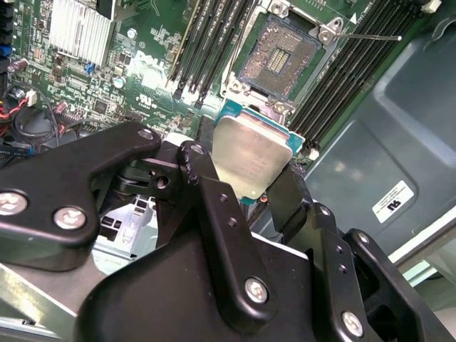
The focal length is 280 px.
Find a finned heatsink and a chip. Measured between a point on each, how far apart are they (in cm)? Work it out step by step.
Finned heatsink: at (81, 32), depth ≈ 22.7 cm
Chip: at (283, 50), depth ≈ 23.8 cm
Offset in the image plane ≈ 16.7 cm
Depth offset = 23.8 − 22.7 = 1.1 cm
Distance = √(offset in the image plane² + depth offset²) = √(16.7² + 1.1²) = 16.7 cm
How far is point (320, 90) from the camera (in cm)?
25.7
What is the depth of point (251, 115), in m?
0.14
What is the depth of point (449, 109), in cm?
18.3
